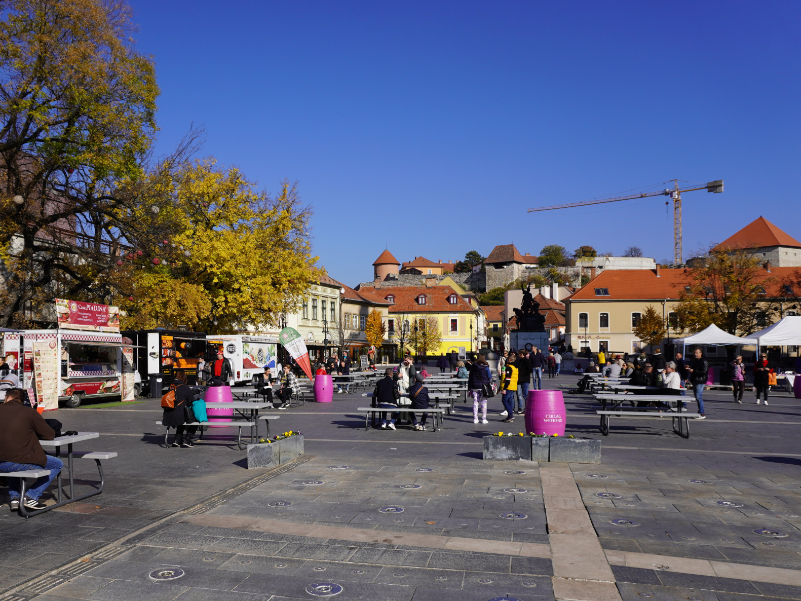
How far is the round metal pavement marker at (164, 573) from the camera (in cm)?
538.7
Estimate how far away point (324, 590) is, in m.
4.992
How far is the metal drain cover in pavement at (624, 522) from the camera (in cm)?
673.0
